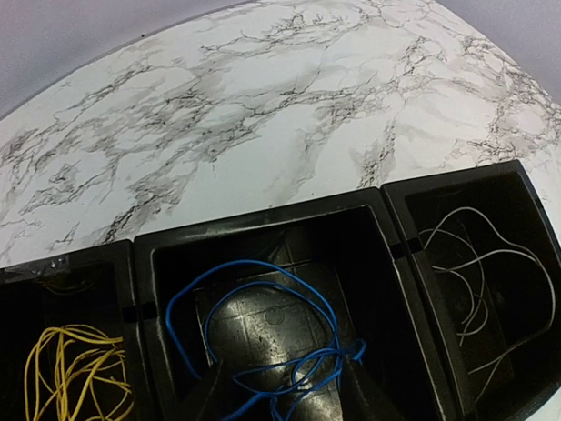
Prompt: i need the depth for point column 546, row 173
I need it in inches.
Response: That's 10.7 inches.

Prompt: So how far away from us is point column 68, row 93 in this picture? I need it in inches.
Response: Looks like 10.7 inches.

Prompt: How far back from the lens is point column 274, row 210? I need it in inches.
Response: 5.5 inches, roughly.

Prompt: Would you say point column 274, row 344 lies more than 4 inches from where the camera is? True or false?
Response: True.

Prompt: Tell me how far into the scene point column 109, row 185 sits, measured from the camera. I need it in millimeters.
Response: 226 millimeters or so.

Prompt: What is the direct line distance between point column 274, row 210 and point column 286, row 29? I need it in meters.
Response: approx 0.297 meters

